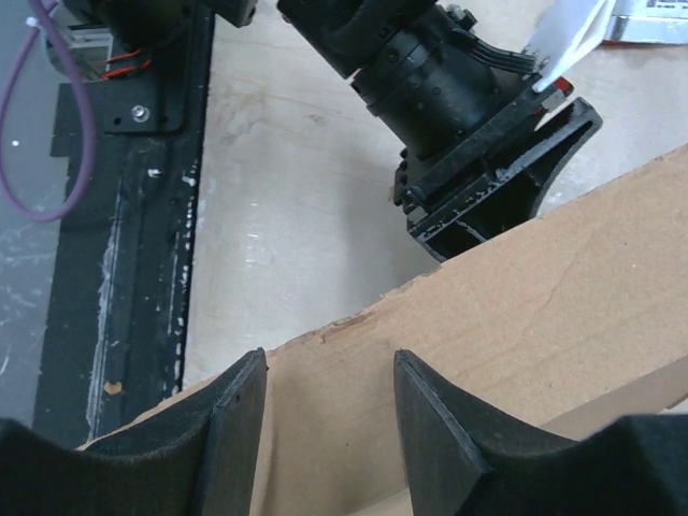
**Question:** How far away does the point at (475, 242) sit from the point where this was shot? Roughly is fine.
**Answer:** approximately 248mm

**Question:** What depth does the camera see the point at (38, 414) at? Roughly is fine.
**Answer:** approximately 343mm

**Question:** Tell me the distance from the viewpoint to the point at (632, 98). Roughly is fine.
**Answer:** approximately 340mm

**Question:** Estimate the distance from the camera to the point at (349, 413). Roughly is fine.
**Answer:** approximately 147mm

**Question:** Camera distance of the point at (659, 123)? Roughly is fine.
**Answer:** approximately 334mm

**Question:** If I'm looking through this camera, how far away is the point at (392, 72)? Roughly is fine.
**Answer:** approximately 214mm

